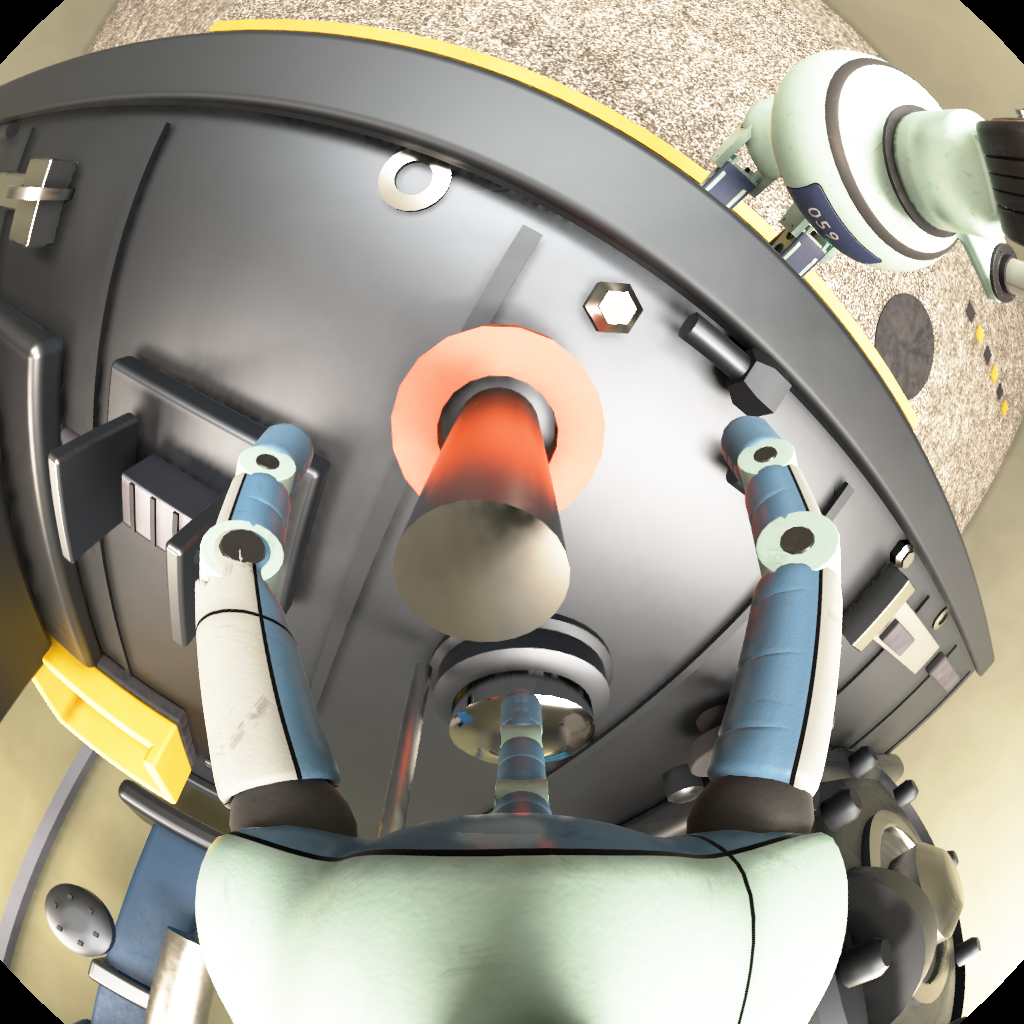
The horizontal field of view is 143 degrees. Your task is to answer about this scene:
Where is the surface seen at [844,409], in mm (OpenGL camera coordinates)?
(296, 91, -273)

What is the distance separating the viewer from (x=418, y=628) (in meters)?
0.430

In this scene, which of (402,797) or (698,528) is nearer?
(402,797)

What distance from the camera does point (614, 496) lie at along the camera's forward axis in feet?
1.161

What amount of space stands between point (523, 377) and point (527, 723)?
204 mm

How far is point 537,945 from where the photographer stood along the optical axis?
14mm

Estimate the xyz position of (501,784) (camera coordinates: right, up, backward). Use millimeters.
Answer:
(-4, -92, -117)

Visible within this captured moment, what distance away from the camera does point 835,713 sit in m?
0.577

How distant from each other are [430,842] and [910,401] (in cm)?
200.1

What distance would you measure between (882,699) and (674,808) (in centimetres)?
53.9

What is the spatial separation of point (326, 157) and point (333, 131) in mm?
25

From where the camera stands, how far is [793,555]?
0.063 metres

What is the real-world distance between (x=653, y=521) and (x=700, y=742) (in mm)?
350

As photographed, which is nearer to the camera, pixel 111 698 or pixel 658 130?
pixel 111 698

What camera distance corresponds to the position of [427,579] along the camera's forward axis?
136 mm

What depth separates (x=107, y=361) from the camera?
274 millimetres

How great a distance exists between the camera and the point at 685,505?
35.8cm

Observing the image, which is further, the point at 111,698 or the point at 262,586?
the point at 111,698

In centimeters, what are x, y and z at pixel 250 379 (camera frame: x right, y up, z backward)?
(-23.2, 11.8, -30.0)

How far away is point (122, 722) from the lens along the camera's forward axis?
0.452 meters

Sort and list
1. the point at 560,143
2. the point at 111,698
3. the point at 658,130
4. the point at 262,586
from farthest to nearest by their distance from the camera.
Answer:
1. the point at 658,130
2. the point at 111,698
3. the point at 560,143
4. the point at 262,586

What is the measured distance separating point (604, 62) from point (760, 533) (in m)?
1.414

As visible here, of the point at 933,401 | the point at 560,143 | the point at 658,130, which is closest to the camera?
the point at 560,143
